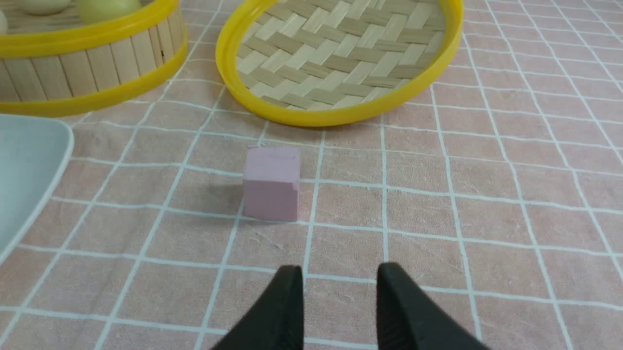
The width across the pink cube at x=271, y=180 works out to 3.4 cm.
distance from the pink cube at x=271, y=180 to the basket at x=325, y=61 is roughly 19.6 cm
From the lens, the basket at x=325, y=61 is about 42.3 cm away.
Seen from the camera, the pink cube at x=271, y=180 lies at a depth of 26.8 cm.
